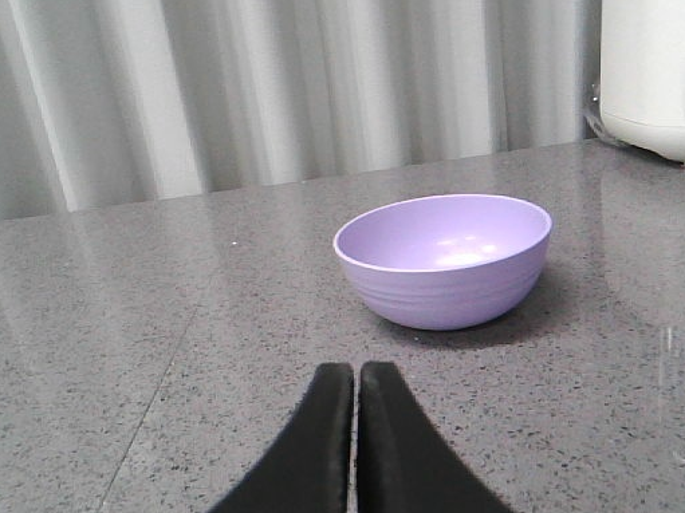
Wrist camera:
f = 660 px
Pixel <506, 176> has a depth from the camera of 0.71 m.
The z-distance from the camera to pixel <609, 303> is 0.41 m.
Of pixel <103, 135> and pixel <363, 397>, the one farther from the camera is pixel <103, 135>.
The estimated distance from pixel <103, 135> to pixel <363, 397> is 0.84 m.
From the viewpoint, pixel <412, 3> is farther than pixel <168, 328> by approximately 0.31 m.
